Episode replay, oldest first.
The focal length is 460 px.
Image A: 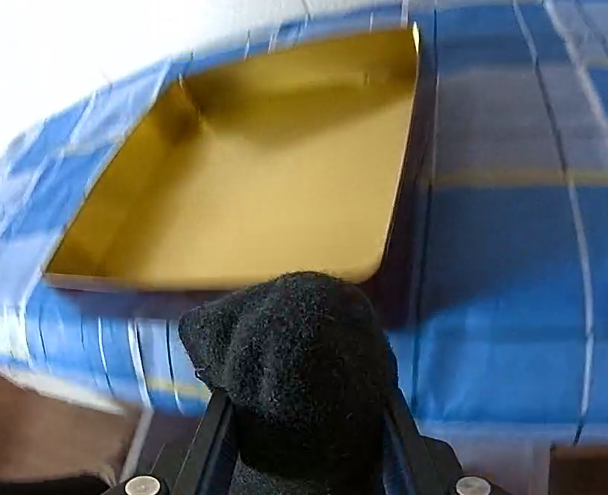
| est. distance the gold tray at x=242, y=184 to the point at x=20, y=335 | 28.4 centimeters |
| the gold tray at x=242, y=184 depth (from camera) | 39.1 centimeters |
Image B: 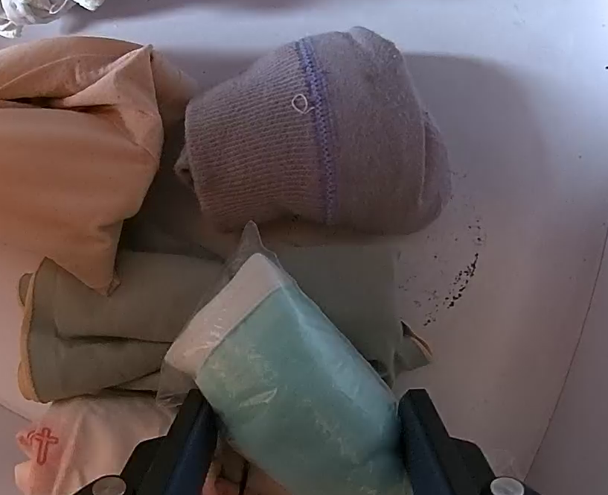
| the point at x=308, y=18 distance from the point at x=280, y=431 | 18.2 centimeters |
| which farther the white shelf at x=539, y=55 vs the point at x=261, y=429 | the white shelf at x=539, y=55 |
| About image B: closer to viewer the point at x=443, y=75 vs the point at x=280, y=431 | the point at x=280, y=431 |
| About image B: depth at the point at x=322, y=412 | 10.5 centimeters |
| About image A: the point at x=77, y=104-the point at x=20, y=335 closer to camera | the point at x=20, y=335 |
